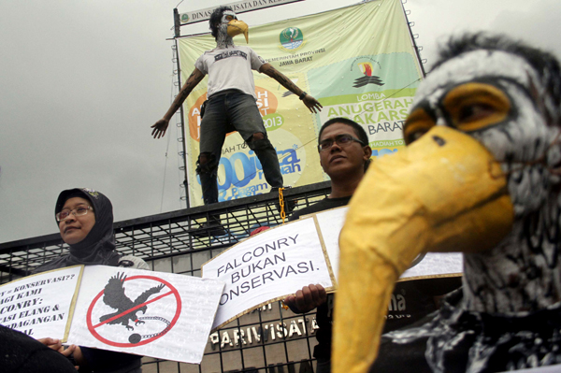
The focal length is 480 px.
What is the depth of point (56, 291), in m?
1.800
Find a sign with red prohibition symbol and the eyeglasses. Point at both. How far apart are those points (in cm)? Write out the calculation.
Sign with red prohibition symbol: at (145, 312), depth ≈ 165.9 cm
Eyeglasses: at (339, 141), depth ≈ 173.8 cm
Offset across the image ≈ 90.1 cm
Depth offset = 173.8 - 165.9 = 7.9 cm
Distance = √(offset across the image² + depth offset²) = √(90.1² + 7.9²) = 90.4 cm
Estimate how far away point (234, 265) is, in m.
1.690
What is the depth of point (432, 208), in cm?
81.4
